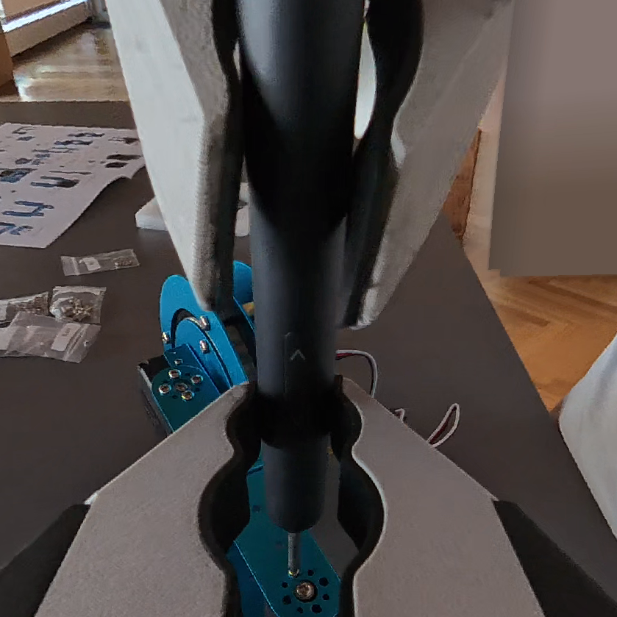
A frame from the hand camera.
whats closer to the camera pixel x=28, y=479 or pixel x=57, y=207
pixel x=28, y=479

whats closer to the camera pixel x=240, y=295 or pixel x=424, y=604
pixel x=424, y=604

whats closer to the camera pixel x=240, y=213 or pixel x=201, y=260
pixel x=201, y=260

